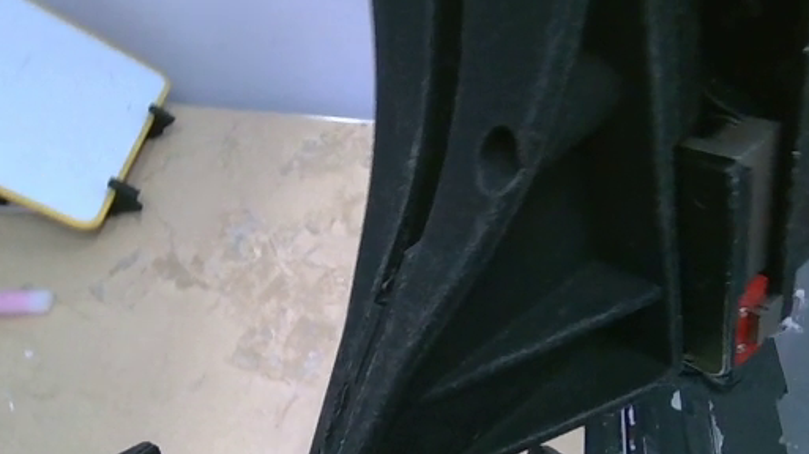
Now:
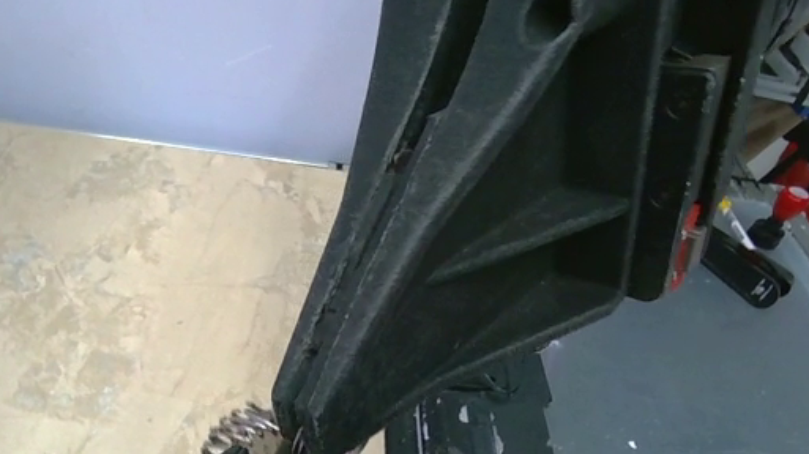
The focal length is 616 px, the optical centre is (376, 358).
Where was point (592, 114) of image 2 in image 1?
moved
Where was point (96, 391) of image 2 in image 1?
[302, 355]
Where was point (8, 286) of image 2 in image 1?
[230, 257]
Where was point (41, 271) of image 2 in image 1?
[258, 244]
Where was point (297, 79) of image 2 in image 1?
hidden
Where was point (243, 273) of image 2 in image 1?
hidden
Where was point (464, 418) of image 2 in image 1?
[677, 405]
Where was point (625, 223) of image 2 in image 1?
moved
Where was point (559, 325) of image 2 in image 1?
moved
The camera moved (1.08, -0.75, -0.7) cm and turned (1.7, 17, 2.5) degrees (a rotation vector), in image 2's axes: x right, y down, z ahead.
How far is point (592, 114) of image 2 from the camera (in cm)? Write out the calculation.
Match in image 1: it moved, so can't triangulate
Depth ≈ 11.8 cm
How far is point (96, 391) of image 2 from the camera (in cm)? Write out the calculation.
Match in image 1: (302, 355)
Lens distortion: small
Without the rotation = (302, 355) rotated by (-1.7, -17, -2.5) degrees = (104, 382)
Disparity in y = 382 - 391 = -9 px, too small to triangulate
Depth ≈ 49.2 cm
